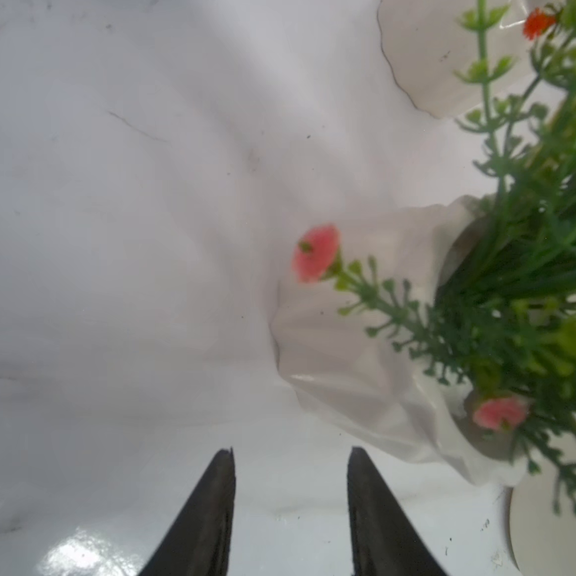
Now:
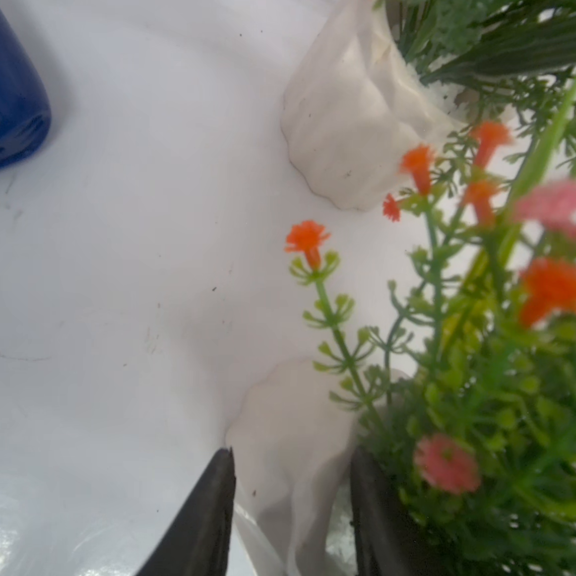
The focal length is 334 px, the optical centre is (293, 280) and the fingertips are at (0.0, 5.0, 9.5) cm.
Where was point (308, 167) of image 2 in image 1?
[396, 57]
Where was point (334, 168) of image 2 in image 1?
[433, 50]
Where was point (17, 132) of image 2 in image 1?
out of view
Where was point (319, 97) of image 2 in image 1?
out of view
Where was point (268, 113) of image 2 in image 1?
[367, 0]
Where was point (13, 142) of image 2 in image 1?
out of view
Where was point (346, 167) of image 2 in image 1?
[445, 48]
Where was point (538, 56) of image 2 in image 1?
out of view
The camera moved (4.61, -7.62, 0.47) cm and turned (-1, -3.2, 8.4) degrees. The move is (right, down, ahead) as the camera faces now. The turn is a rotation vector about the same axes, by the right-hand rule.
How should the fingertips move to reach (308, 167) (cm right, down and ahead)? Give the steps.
In image 1: (396, 57)
Lens distortion: small
Without the rotation = (396, 57) rotated by (1, 3.2, -8.4) degrees = (383, 30)
Shift in y = 30 - 167 = -137 px
Pixels from centre = 30 - 280 = -250 px
Depth = (focal length * move down - pixels from centre * move ahead) / shift = (334 * (-7.62) - (-250) * 0.47) / (-137) = (-2545.08 - (-117.5)) / (-137) = -2427.58 / (-137) = 17.7 cm
Right of the camera: about 0.8 cm
Down from the camera: about -5.6 cm
Offset = (right, down, depth) - fingertips = (0.8, -5.6, 17.7) - (0.0, 5.0, 9.5) = (0.8, -10.6, 8.2) cm
Between the fingers? no
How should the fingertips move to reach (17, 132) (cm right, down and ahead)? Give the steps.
In image 1: out of view, so can't triangulate
Estimated depth: about 12.0 cm
Right of the camera: about -9.9 cm
Down from the camera: about -5.0 cm
Offset = (right, down, depth) - fingertips = (-9.9, -5.0, 12.0) - (0.0, 5.0, 9.5) = (-9.9, -10.0, 2.5) cm
Between the fingers? no
